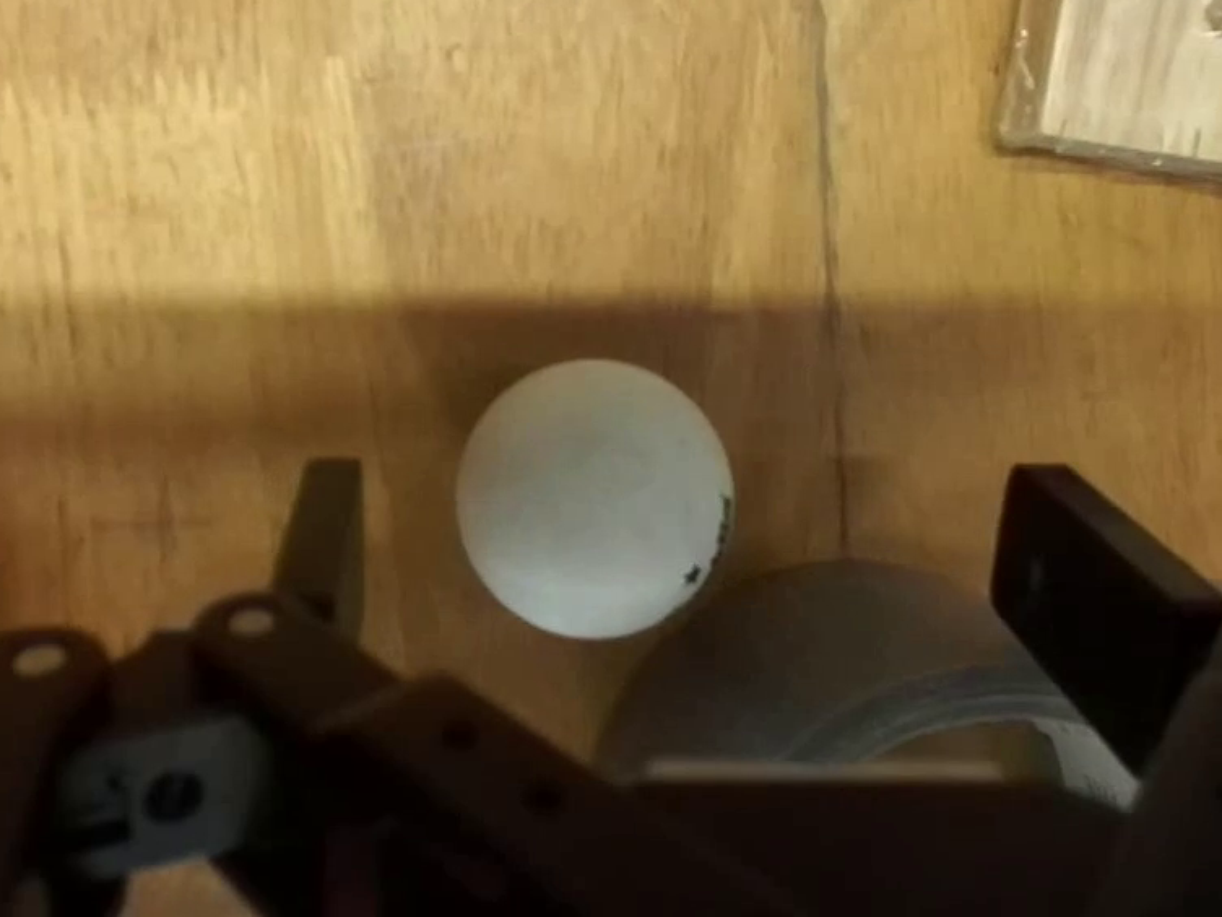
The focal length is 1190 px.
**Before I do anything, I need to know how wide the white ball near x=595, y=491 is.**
3.7 cm

